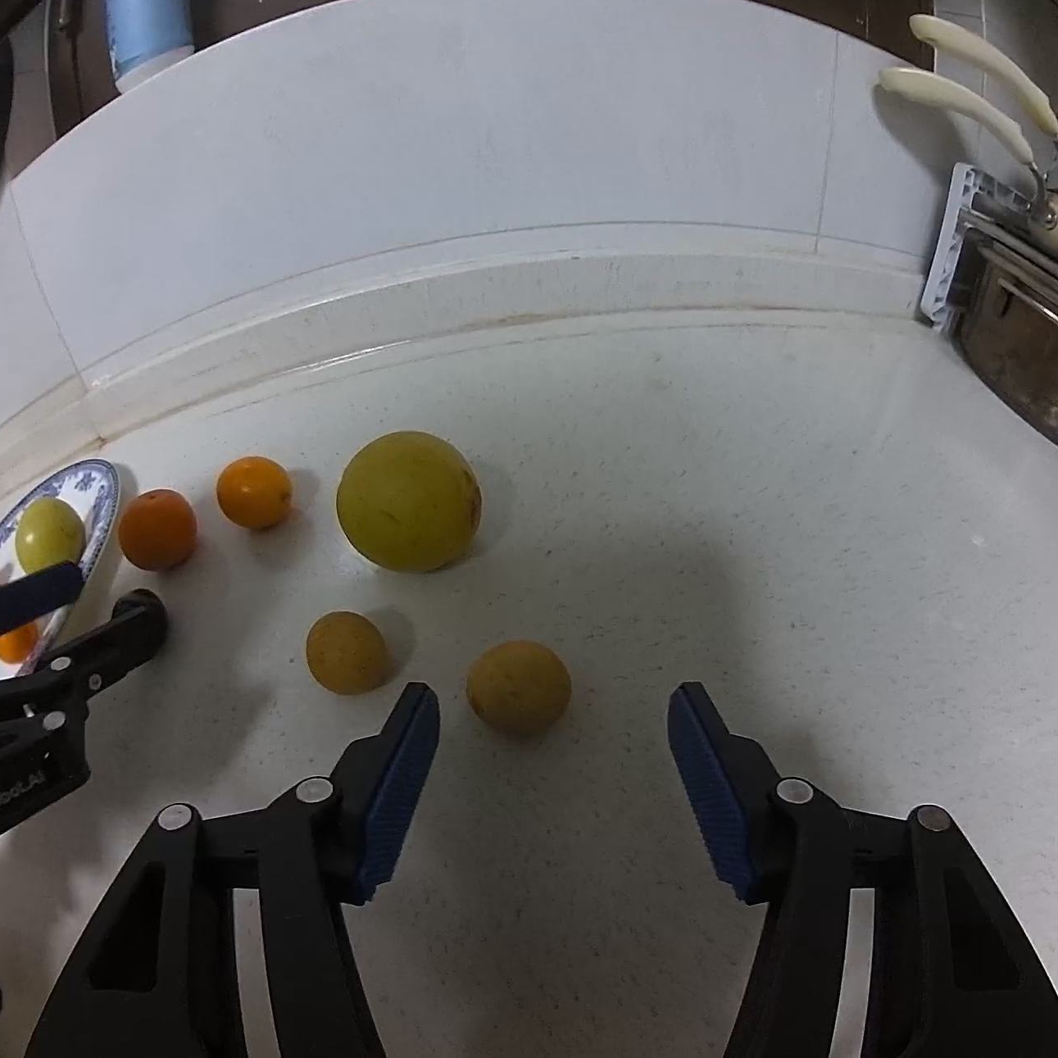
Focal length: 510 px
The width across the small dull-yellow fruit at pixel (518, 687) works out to 26 mm.
